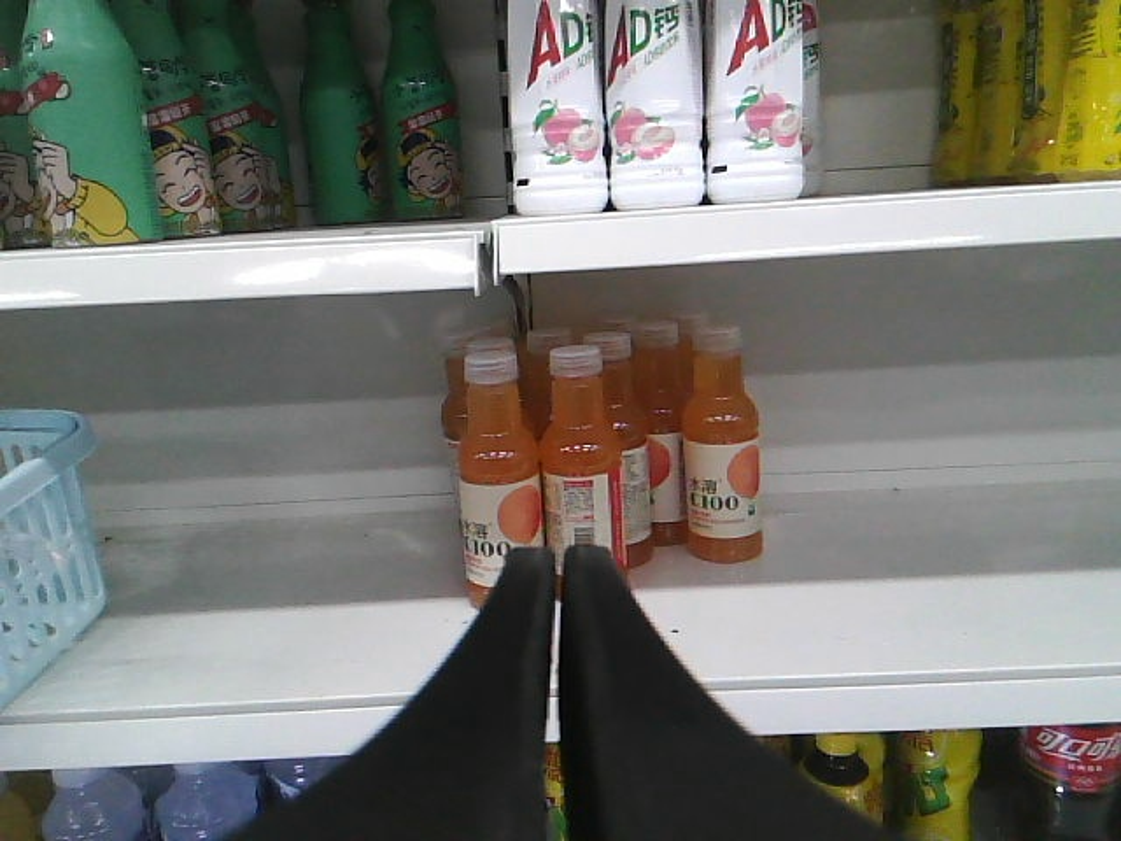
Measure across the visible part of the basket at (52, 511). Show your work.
Physical span ~ 19.0 cm
Opposite edges: (52, 412), (52, 659)
Apparent span = 659 - 412 = 247 px
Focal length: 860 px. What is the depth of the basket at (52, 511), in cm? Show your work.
Distance = focal length * physical span / apparent span = 860 * 19.0 / 247 = 66.2 cm
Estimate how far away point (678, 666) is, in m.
0.086
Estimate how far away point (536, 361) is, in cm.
72.2
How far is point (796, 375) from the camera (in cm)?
85.3
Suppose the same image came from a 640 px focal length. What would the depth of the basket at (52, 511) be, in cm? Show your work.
Distance = focal length * physical span / apparent span = 640 * 19.0 / 247 = 49.2 cm
